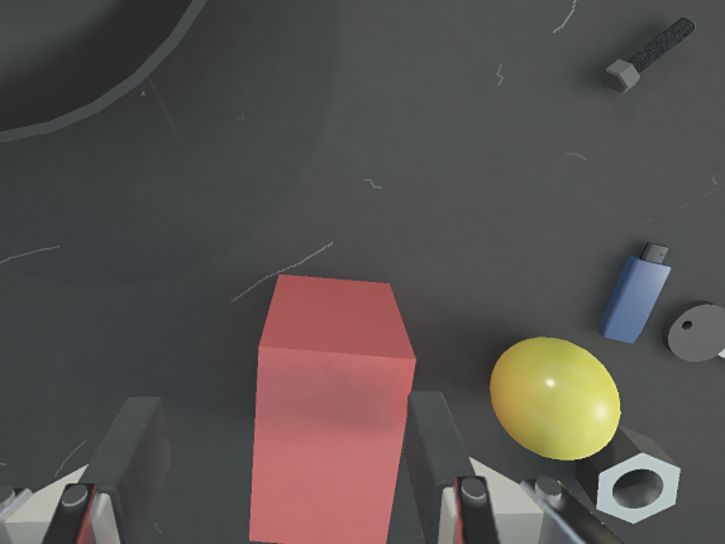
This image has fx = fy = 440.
Can you tell which is nearer the fingertips, the block or the bolt? Use a full sentence. Answer: Relative to the fingertips, the closer of the block and the bolt is the block.
Along the gripper's forward direction, how far do the fingertips have left to the plug? Roughly is fine. Use a full sentence. Answer: To be level with the plug, the gripper must still advance 55 mm.
Is the key less than 90 mm from the gripper's fingertips? True or false? Answer: false
Sideways adjustment for the nut? Roughly is fine. Use a full sentence. Answer: For the fingers to line up with the nut, the hand should shift 148 mm right.
What lateral correction lines the TCP up with the ball? Roughly is fine. Use a full sentence. Answer: Compared with the fingertips, the ball sits off to the side by 88 mm right.
Tell the distance of the fingers tips to point <634, 13>. Roughly is fine. Use a full sentence. Answer: Measured from the fingertips, point <634, 13> is 175 mm away.
Are my fingertips within 90 mm of point <681, 8>? True or false? Answer: false
gripper to the plug: go left or go right? Use a full sentence. Answer: With the gripper as reference, the plug sits to the right.
